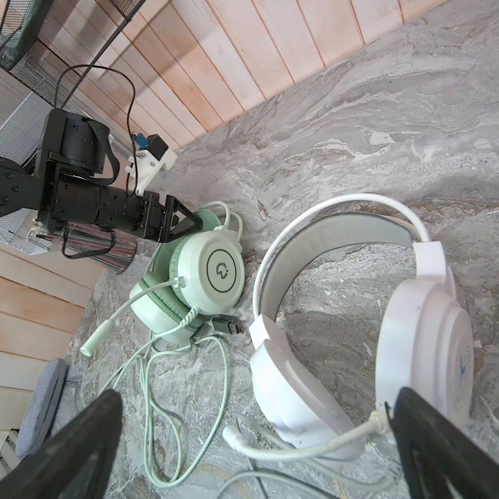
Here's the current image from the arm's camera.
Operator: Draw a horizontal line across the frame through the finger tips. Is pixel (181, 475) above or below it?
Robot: Below
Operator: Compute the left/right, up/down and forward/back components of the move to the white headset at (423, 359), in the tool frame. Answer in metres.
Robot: Right by 0.091 metres / down by 0.031 metres / forward by 0.045 metres
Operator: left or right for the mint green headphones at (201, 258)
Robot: Left
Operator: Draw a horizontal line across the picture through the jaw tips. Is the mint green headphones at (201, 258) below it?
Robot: Nope
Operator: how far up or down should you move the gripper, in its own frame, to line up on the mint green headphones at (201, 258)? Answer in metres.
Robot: Down by 0.081 metres
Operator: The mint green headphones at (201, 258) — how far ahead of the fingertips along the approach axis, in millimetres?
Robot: 235 millimetres
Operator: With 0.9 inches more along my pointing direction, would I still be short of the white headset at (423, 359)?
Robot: Yep
